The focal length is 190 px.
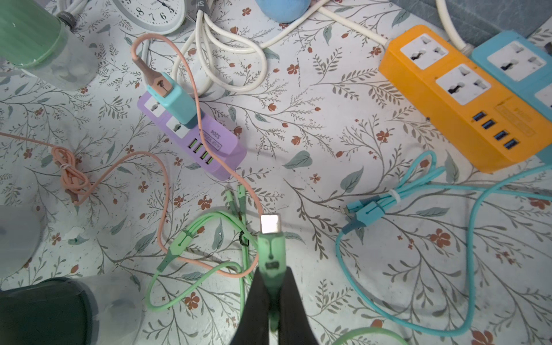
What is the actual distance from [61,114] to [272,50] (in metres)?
0.369

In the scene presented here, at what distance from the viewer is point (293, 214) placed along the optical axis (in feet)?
0.692

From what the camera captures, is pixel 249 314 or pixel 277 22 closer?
pixel 249 314

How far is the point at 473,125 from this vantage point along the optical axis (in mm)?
176

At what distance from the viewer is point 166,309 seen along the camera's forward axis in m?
0.206

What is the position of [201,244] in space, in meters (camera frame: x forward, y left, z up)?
(0.219, 0.082, -0.080)

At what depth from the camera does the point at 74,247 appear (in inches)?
9.72

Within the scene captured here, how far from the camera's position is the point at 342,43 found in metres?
0.264

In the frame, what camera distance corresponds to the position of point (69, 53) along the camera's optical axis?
29.9 centimetres

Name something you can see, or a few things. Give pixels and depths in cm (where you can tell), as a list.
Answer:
- purple power strip [194,134]: 22.7 cm
- light green grinder [26,32]
- teal cable [418,185]

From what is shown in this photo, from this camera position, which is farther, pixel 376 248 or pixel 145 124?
pixel 145 124

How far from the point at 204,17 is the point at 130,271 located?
0.339m

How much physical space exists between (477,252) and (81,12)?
740mm

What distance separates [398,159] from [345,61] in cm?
13.8

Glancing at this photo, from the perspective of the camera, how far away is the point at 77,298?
154 mm

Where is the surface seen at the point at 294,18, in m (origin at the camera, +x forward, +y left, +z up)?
(0.273, -0.030, 0.198)

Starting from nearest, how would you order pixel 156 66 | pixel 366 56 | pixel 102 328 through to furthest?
pixel 102 328 < pixel 366 56 < pixel 156 66

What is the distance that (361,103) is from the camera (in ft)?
0.768
